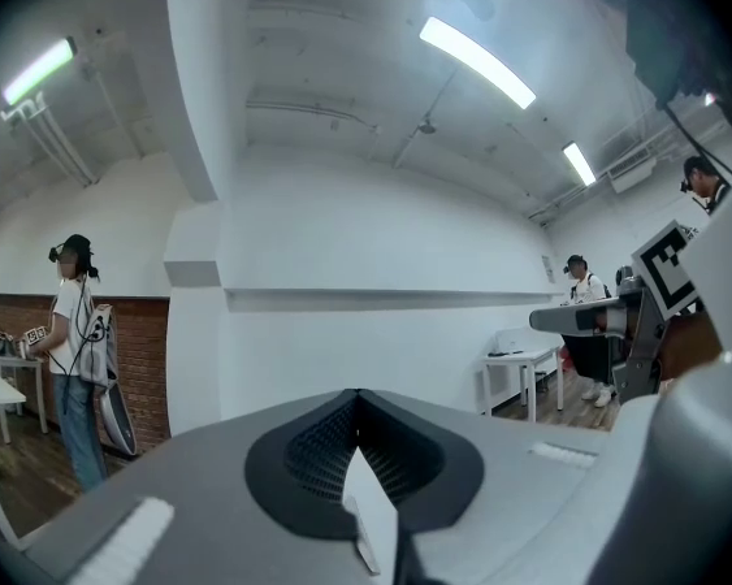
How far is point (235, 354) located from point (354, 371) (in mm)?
935

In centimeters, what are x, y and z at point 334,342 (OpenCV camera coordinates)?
(-25.0, 40.6, 154.2)

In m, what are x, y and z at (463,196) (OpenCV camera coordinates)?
(1.378, -1.338, 2.464)

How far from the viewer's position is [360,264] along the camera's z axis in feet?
5.371

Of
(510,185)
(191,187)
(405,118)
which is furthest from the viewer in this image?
(510,185)

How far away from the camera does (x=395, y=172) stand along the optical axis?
2141mm

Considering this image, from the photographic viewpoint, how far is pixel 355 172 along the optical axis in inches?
75.73

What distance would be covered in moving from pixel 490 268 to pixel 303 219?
220.6cm

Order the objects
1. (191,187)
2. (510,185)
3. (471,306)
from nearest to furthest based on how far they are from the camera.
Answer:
1. (191,187)
2. (471,306)
3. (510,185)

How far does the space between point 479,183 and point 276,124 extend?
2.712 meters

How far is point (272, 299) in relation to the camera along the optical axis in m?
1.469

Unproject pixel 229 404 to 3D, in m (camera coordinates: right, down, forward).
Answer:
(-0.955, 0.801, 1.093)

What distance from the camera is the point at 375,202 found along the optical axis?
6.180 ft

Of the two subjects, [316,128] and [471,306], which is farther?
[471,306]

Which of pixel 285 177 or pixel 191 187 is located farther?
pixel 285 177

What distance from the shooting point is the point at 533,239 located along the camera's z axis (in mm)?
2934

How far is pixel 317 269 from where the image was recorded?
4.931ft

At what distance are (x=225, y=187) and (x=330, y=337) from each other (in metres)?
1.521

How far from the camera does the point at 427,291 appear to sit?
72.04 inches

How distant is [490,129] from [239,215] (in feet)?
9.173

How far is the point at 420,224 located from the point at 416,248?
0.333 meters

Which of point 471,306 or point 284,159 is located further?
point 471,306

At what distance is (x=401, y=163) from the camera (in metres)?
2.164
